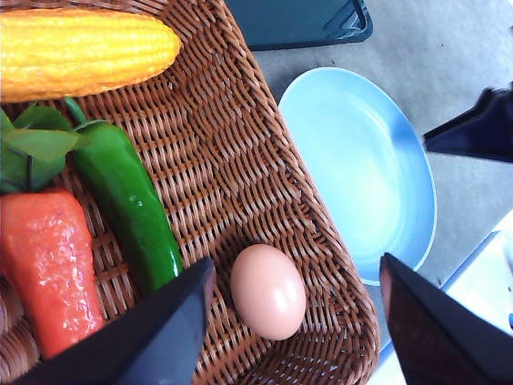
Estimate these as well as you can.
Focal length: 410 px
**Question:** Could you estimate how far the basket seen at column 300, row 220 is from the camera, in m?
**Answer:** 0.275 m

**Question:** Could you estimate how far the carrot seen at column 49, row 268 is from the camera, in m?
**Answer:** 0.185 m

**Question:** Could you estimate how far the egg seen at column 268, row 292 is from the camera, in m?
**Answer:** 0.246 m

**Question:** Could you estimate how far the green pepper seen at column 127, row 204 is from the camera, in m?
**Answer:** 0.220 m

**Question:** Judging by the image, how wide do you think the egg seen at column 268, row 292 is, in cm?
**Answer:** 4.6 cm

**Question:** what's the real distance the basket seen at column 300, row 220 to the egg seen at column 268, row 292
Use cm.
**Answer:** 5.2 cm

